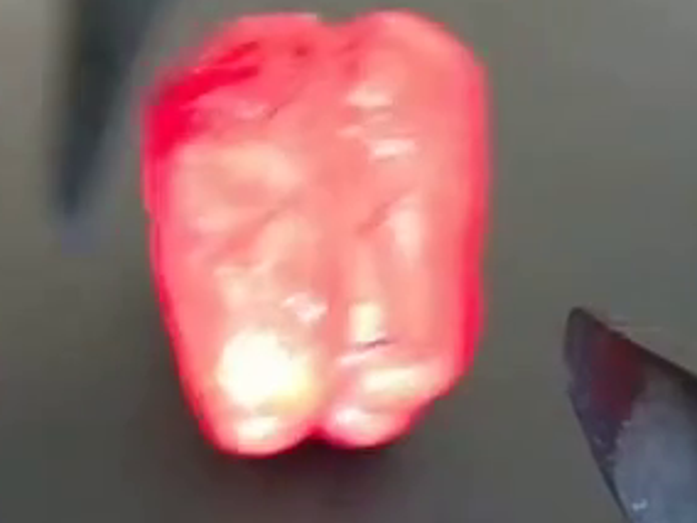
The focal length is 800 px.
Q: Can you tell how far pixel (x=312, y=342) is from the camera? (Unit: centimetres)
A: About 12 cm.
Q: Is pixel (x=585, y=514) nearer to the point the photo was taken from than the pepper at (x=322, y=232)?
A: No.
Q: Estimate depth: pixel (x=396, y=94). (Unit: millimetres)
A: About 131 mm.
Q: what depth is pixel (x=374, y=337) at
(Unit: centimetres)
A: About 12 cm.
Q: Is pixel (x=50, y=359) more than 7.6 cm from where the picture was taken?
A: Yes.
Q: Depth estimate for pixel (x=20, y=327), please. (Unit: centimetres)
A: About 17 cm.
